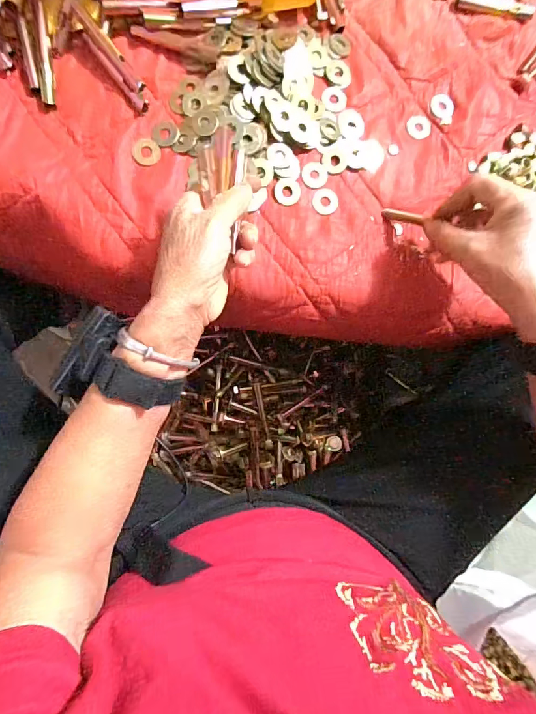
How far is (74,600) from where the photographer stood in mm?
248

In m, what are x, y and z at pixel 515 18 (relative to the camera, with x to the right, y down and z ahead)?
(0.264, -0.361, 0.414)

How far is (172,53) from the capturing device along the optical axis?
1.184 feet

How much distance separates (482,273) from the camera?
30.0cm

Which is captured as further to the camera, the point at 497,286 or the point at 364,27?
the point at 364,27

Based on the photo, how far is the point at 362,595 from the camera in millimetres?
260

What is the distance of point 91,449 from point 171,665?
134 millimetres

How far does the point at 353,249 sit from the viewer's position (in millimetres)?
378

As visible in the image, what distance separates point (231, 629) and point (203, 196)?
0.289 metres

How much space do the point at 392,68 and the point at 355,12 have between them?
69mm

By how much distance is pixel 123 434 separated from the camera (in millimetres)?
268

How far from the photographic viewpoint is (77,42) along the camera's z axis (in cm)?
35.3

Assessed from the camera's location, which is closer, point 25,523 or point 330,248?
point 25,523

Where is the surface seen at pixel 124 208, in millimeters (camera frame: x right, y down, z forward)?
(-128, -134, 348)

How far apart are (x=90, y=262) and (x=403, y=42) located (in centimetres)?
38.7

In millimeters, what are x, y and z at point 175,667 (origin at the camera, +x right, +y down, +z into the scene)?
(-48, 162, 202)

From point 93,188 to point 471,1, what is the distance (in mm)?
440

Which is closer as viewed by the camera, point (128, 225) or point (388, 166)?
point (128, 225)

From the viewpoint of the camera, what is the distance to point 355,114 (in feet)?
1.257

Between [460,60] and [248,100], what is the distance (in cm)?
23.6

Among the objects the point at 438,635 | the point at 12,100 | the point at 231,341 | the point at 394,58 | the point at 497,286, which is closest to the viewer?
the point at 438,635

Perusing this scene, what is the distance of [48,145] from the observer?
341 millimetres

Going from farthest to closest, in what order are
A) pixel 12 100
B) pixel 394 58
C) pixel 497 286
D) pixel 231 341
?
pixel 231 341
pixel 394 58
pixel 12 100
pixel 497 286
